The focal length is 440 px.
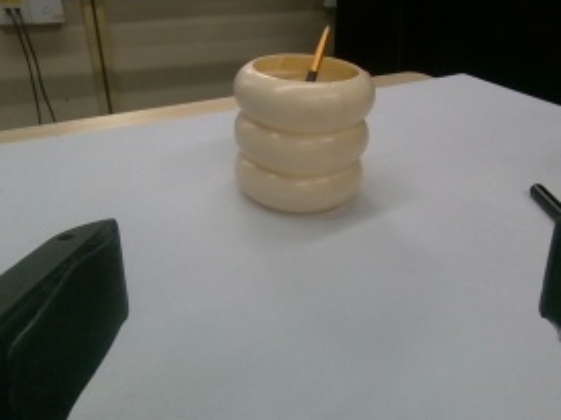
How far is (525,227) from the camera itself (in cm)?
33.2

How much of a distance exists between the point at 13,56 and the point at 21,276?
1.50m

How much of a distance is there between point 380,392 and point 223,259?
0.13 meters

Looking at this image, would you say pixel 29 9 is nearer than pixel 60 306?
No

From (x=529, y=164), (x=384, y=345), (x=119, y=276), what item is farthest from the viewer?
(x=529, y=164)

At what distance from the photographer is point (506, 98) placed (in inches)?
23.79

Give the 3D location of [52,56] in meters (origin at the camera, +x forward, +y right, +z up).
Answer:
(1.356, -0.697, 0.471)

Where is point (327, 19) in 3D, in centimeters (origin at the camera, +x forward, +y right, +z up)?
(191.9, 20.6, 83.4)

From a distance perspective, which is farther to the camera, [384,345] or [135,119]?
[135,119]

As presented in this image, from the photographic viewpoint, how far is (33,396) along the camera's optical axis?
0.06 m

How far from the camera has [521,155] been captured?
44.3cm

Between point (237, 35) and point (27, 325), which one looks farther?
point (237, 35)

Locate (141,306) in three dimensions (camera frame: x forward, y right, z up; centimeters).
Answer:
(24.8, -7.7, -5.4)

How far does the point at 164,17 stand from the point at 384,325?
153.0 centimetres

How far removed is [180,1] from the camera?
151.7cm

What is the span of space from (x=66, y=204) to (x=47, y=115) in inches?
49.85

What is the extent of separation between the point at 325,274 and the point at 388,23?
1.43 meters

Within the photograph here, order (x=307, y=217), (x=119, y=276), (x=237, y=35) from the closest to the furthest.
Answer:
1. (x=119, y=276)
2. (x=307, y=217)
3. (x=237, y=35)

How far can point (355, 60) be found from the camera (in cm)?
154.4

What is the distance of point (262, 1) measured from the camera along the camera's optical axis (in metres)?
1.70

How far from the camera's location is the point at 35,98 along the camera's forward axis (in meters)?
1.38

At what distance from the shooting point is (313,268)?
0.28 meters
